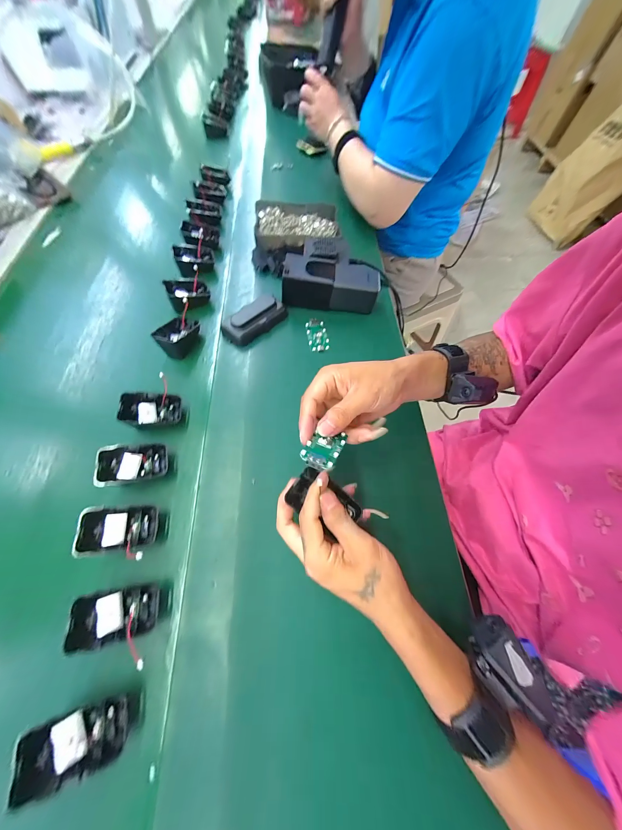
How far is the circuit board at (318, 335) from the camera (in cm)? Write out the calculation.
Endpoints: (312, 318), (321, 353)
True size ≈ 5.8 cm
Size in the image = √((321 − 312)² + (353 − 318)²) = 36 px
Focal length ≈ 260 px
Depth = focal length × true size ÷ size in the image = 260 × 5.8 ÷ 36 = 41.9 cm
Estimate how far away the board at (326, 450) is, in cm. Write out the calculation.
Endpoints: (300, 452), (341, 452)
True size ≈ 3.7 cm
Size in the image = 341 − 300 = 41 px
Depth = focal length × true size ÷ size in the image = 260 × 3.7 ÷ 41 = 23.5 cm
